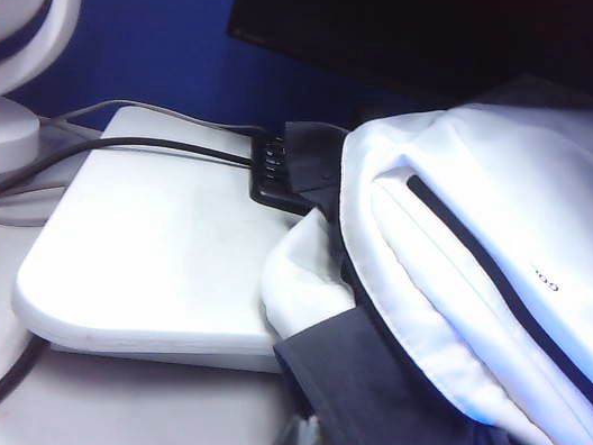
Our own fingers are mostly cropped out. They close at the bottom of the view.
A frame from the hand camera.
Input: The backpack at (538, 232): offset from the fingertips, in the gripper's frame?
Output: Right by 11.5 cm, down by 7.3 cm, forward by 19.9 cm
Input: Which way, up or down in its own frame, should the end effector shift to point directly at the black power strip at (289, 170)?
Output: Down
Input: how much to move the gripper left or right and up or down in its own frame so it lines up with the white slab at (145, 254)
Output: Left by 13.9 cm, down by 11.2 cm
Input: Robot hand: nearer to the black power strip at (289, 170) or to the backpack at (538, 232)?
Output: The backpack
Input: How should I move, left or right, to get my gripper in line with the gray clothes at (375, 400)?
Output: Right
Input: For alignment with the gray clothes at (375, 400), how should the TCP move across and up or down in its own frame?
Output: Right by 1.8 cm, down by 13.6 cm
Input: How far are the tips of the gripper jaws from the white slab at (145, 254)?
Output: About 29.4 cm
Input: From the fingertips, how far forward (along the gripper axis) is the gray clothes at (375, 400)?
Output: About 12.7 cm
